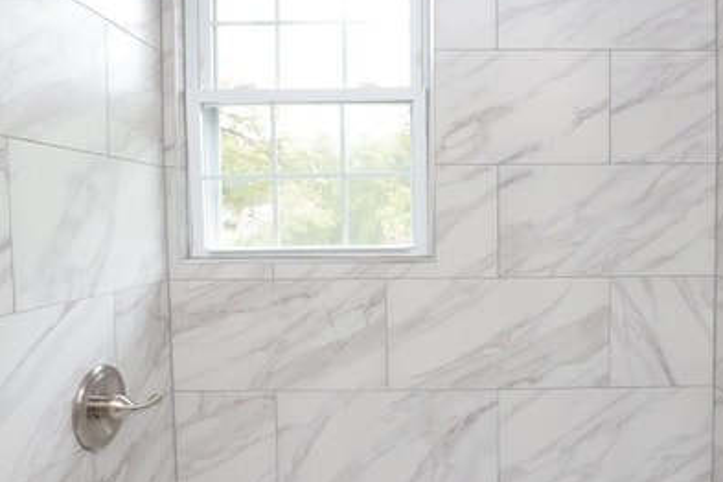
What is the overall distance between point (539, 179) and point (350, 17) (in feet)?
2.64

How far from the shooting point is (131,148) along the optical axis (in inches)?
61.1

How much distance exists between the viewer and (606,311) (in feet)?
5.07

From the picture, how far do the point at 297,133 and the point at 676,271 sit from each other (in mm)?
1257

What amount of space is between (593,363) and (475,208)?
0.59 meters

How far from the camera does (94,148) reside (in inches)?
54.5

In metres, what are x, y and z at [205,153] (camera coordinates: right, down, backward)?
(-0.48, -0.28, -1.79)

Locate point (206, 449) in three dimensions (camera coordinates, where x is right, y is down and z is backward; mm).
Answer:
(-453, 631, -1754)

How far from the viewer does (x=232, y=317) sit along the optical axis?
67.5 inches

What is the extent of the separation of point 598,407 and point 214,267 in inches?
48.8

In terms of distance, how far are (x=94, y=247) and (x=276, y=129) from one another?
64 cm

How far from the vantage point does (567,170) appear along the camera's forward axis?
1538mm

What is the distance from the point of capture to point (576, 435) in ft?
5.19

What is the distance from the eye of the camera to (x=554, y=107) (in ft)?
5.04

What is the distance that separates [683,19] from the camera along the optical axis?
147 centimetres

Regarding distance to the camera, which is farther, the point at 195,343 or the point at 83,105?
the point at 195,343

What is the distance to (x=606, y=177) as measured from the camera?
1.52 m

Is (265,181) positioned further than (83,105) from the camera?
Yes

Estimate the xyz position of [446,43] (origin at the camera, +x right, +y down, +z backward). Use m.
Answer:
(0.26, -0.60, -1.57)

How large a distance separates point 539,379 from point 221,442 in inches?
38.8
